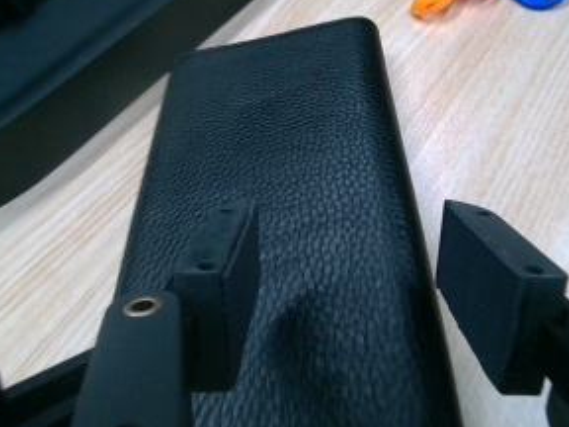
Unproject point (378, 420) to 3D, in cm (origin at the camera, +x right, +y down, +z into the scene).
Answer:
(1.8, 3.9, 8.1)

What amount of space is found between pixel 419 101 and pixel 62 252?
6.17 inches

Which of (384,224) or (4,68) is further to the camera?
(4,68)

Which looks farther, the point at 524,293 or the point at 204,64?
the point at 204,64

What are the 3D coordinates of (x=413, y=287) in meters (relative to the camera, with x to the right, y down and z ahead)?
(0.029, 0.017, 0.095)

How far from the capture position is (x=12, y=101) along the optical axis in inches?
9.54

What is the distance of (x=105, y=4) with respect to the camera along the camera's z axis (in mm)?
285

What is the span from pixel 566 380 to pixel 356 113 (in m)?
0.106

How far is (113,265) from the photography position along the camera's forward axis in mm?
164

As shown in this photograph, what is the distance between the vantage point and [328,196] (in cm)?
12.1

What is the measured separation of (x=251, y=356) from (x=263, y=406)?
1.1 cm

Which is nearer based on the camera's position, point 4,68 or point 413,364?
point 413,364

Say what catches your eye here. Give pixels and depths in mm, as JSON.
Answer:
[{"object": "black wallet", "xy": [285, 170], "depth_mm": 135}]

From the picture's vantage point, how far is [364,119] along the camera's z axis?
14.4 cm

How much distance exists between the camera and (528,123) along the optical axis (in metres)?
0.158

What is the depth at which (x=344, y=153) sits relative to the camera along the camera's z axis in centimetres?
13.3

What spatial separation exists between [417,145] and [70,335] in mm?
143

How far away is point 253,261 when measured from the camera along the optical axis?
0.091 m
